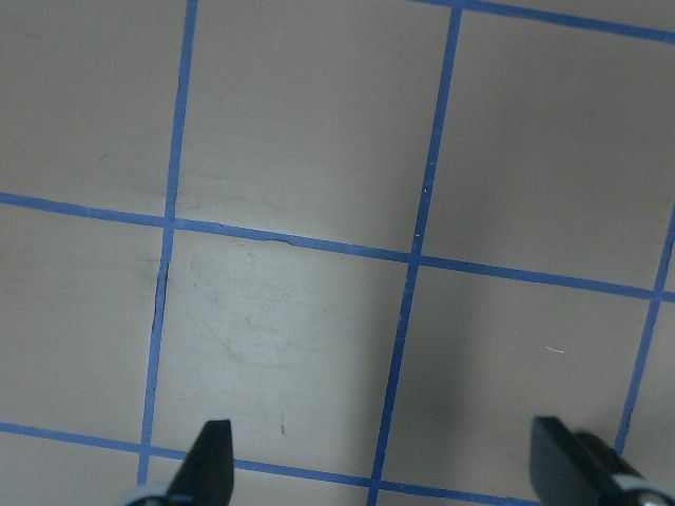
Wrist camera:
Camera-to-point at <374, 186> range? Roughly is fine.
roughly 47 centimeters

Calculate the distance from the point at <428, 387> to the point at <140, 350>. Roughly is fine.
roughly 29 centimeters

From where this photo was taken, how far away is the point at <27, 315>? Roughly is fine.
roughly 49 centimeters

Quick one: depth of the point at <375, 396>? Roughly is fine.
roughly 49 centimeters

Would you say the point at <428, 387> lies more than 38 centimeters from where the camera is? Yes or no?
yes

